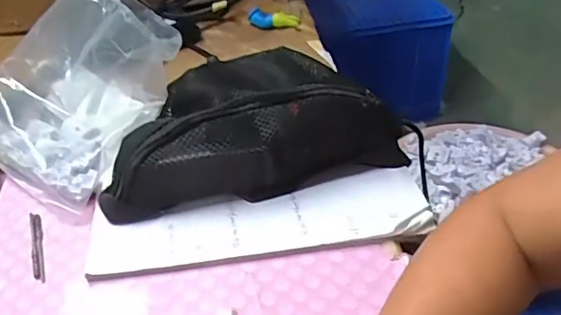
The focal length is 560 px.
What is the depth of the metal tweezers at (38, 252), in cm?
48.4
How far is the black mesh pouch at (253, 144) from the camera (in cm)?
53.0
